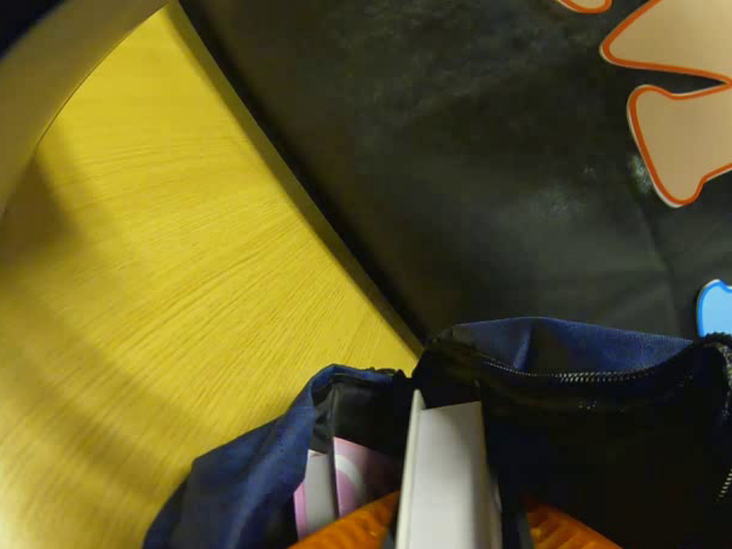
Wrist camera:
### From where this photo was taken, how far away is the point at x=265, y=143?
15.4 inches

### Is it more than 6 inches from the camera to the point at x=238, y=339?
yep

### Is it the point at x=312, y=276 or the point at x=593, y=114 that's farther from the camera?
the point at x=312, y=276

